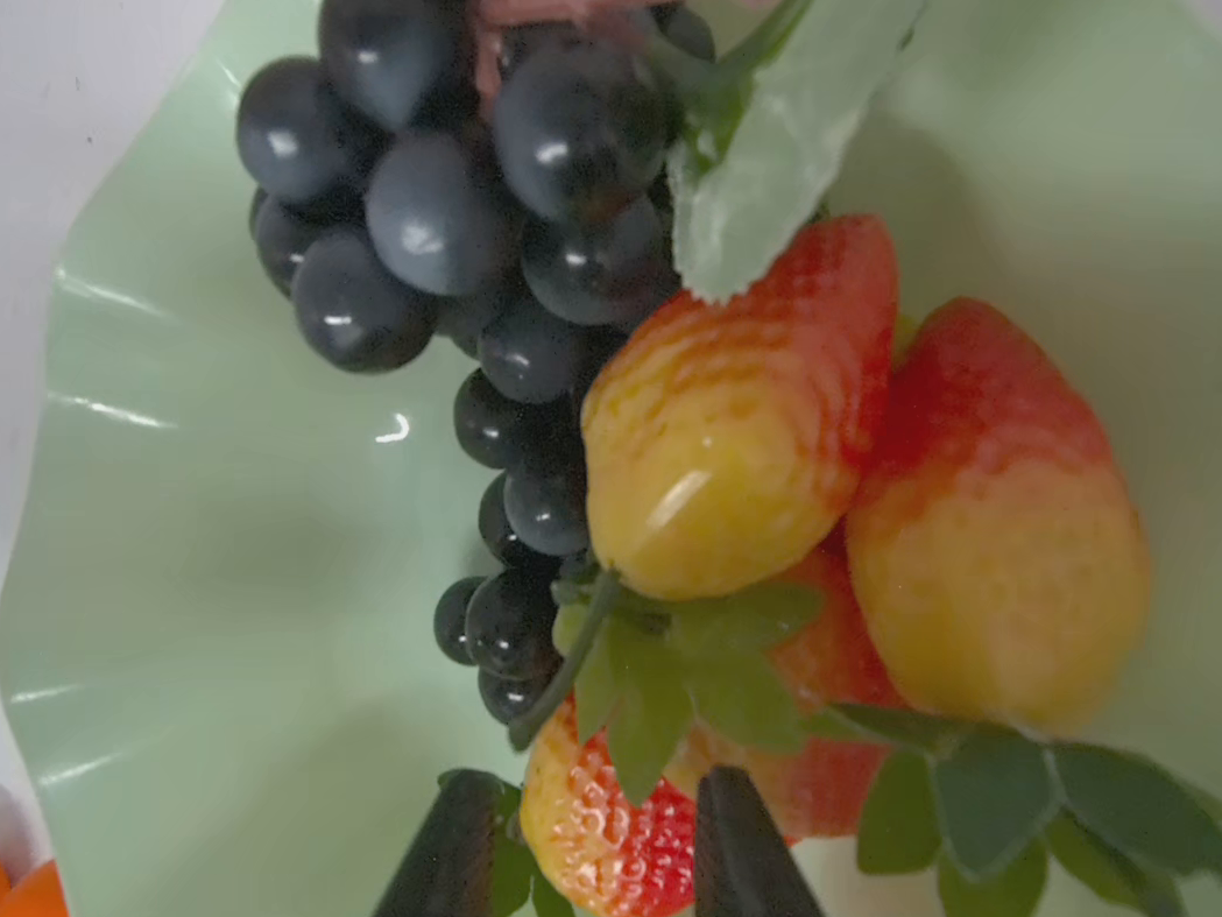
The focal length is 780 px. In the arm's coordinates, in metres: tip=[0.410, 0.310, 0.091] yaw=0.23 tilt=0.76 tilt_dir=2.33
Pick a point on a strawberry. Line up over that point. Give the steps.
Strawberry: pixel (606, 855)
Spot straight below the gripper: (592, 771)
Gap right in the image ≈ -0.007 m
Gap up in the image ≈ -0.019 m
Image right, in the arm's axes = (cos(yaw), sin(yaw)) = (cos(0.23), sin(0.23)) = (0.974, 0.228)
Image up, in the arm's axes = (-sin(yaw), cos(yaw)) = (-0.228, 0.974)
Move = gap right * image right + gap up * image up = -0.007 * (0.974, 0.228) + (-0.019) * (-0.228, 0.974) = (-0.002, -0.020) m
Target = tip + move = (0.410, 0.310) + (-0.002, -0.020) = (0.408, 0.290) m
Length of the move = sqrt((-0.002)^2 + (-0.020)^2) = 0.02010 m
Lined up before the move (within 0.02 m)? 0.02010 >= 0.02, so no
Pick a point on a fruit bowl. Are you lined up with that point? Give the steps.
Fruit bowl: pixel (164, 550)
Spot straight below the gripper: (592, 771)
Gap right in the image ≈ -0.110 m
Gap up in the image ≈ 0.023 m
Image right, in the arm's axes = (cos(yaw), sin(yaw)) = (cos(0.23), sin(0.23)) = (0.974, 0.228)
Image up, in the arm's axes = (-sin(yaw), cos(yaw)) = (-0.228, 0.974)
Move = gap right * image right + gap up * image up = -0.110 * (0.974, 0.228) + 0.023 * (-0.228, 0.974) = (-0.112, -0.003) m
Target = tip + move = (0.410, 0.310) + (-0.112, -0.003) = (0.298, 0.307) m
Length of the move = sqrt((-0.112)^2 + (-0.003)^2) = 0.112 m
Lined up (within 0.02 m)? 0.112 >= 0.02, so no
